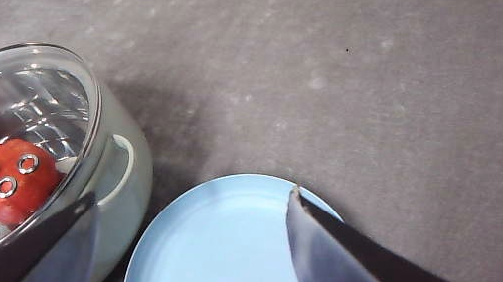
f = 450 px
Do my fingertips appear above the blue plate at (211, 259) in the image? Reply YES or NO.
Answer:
YES
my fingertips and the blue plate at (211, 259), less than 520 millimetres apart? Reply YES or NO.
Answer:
YES
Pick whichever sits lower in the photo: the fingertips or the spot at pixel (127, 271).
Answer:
the spot at pixel (127, 271)
